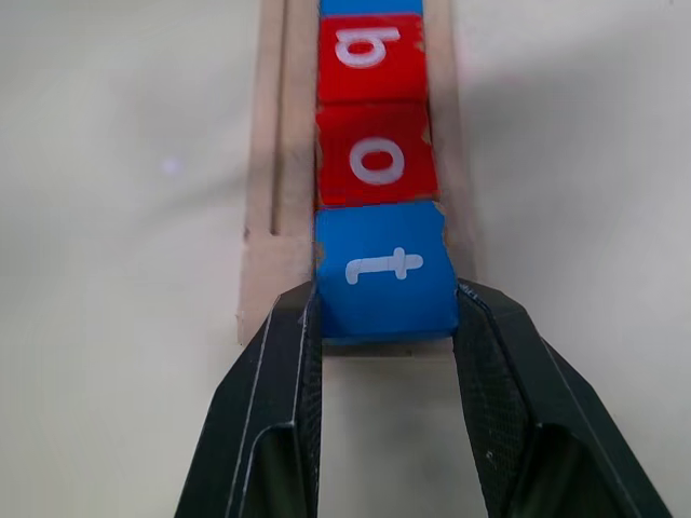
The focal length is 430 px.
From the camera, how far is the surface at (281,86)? 12.7 centimeters from the camera.
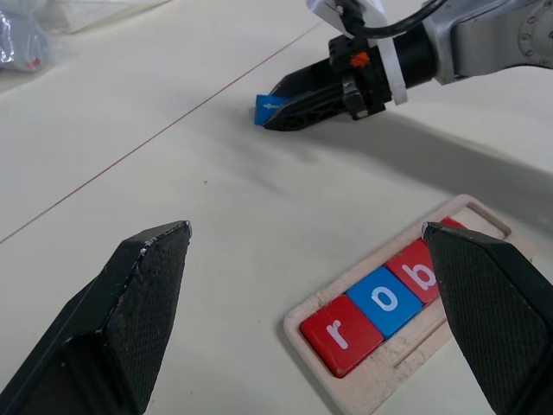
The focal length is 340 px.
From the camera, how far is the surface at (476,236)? 8.4 centimeters from the camera.
